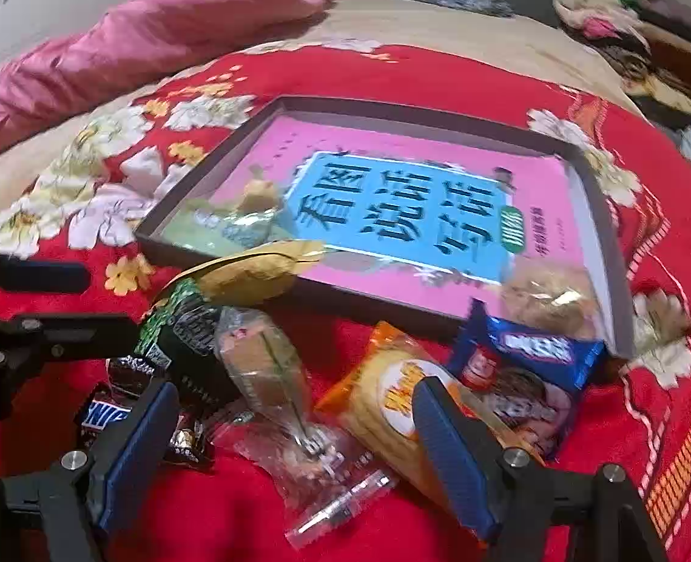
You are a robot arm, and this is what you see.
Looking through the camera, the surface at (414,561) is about 122mm away.
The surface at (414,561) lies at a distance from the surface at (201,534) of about 93mm.
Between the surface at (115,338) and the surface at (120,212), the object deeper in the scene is the surface at (120,212).
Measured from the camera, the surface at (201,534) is 127mm away.
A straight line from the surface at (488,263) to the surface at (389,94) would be 289mm long.
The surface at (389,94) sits 416mm from the camera.
